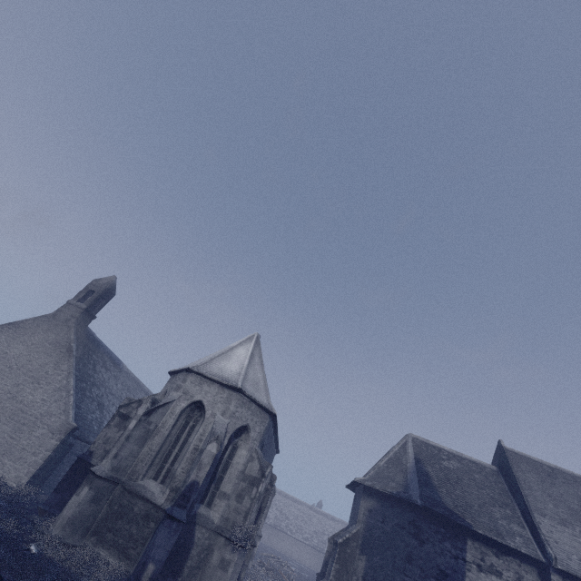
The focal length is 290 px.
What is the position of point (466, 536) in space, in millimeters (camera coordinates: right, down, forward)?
(9084, 12699, 15023)

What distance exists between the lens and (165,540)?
33.3ft

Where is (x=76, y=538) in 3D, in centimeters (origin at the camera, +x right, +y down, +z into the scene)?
(-777, 902, 1055)

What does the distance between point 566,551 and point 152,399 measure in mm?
21672

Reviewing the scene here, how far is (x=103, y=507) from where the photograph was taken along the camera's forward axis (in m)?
11.3

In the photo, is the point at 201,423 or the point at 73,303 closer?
the point at 201,423

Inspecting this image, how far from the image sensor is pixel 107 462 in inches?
457

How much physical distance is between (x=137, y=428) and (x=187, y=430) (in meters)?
2.20

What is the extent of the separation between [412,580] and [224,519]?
964cm

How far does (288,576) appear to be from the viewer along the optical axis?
27.7 metres

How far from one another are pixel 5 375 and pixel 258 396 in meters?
16.2

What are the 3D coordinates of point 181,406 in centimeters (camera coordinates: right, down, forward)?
(-522, 553, 1388)

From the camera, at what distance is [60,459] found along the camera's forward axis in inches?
625

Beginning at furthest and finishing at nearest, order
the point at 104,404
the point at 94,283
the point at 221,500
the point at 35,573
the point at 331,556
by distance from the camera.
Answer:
the point at 94,283 → the point at 104,404 → the point at 331,556 → the point at 221,500 → the point at 35,573

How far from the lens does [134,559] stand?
10.6 meters

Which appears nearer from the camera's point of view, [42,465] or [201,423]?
[201,423]

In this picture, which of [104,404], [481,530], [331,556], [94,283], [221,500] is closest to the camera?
[221,500]

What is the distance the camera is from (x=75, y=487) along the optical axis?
13039 millimetres

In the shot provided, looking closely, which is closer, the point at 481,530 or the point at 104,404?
the point at 481,530

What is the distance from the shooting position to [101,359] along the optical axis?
23.5 meters

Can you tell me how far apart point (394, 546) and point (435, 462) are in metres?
5.92

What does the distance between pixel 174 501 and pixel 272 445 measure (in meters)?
9.57

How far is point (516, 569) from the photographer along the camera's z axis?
46.8 feet
